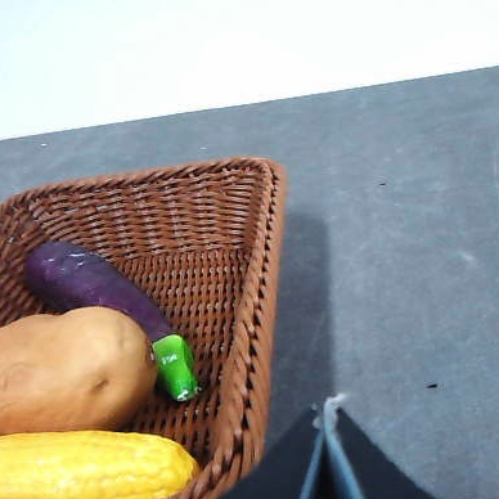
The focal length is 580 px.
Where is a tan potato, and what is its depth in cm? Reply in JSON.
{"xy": [77, 369], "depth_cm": 23.7}
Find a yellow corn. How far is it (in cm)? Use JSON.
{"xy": [73, 472], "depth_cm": 21.3}
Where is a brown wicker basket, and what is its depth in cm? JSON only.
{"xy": [190, 232], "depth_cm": 40.0}
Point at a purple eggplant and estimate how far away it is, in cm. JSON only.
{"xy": [71, 277], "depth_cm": 31.5}
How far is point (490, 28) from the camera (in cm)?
67.2
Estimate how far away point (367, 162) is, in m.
0.52
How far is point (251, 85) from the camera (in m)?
0.69
